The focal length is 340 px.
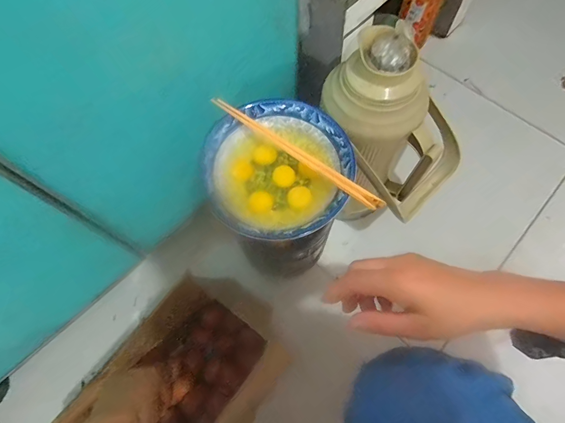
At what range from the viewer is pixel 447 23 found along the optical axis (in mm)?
871

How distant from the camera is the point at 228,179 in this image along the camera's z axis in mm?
415

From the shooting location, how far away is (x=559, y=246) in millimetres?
685

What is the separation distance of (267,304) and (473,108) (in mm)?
702

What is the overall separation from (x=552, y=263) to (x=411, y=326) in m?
0.623

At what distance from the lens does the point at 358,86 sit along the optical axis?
0.428 m

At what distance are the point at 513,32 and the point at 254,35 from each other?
1.105m

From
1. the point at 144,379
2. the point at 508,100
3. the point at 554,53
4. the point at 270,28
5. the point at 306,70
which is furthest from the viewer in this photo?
the point at 554,53

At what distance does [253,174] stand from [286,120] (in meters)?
0.083

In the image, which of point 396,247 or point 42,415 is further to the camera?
point 396,247

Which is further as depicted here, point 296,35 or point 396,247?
point 396,247

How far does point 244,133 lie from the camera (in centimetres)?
42.9

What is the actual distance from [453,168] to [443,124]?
0.081m

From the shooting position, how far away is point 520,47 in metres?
1.123

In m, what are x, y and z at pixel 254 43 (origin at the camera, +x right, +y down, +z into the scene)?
(-0.039, -0.232, 0.466)

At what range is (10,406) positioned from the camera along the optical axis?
59.7 cm

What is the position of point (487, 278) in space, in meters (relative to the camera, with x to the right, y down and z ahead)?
(0.174, 0.057, 0.285)

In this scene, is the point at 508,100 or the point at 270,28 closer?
the point at 270,28

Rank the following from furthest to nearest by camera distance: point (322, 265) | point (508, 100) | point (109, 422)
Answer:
1. point (508, 100)
2. point (322, 265)
3. point (109, 422)

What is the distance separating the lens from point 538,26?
1043 mm

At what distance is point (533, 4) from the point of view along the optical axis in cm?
102.2

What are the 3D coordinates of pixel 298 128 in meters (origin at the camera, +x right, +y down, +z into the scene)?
(0.021, -0.108, 0.437)

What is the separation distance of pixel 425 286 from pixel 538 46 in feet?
3.998
